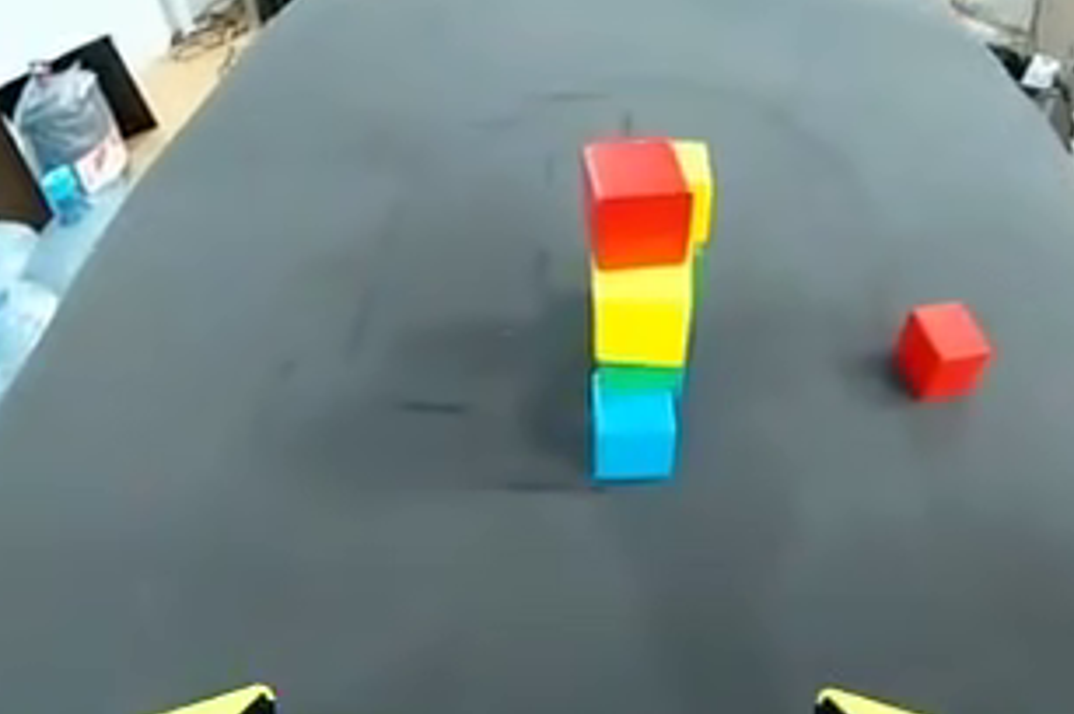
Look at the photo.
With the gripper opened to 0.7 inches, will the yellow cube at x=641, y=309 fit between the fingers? no
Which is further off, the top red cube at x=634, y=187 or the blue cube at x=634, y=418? the blue cube
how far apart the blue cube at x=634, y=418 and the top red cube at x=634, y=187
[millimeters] 91 millimeters
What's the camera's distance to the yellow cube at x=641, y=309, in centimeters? 22.8 centimeters
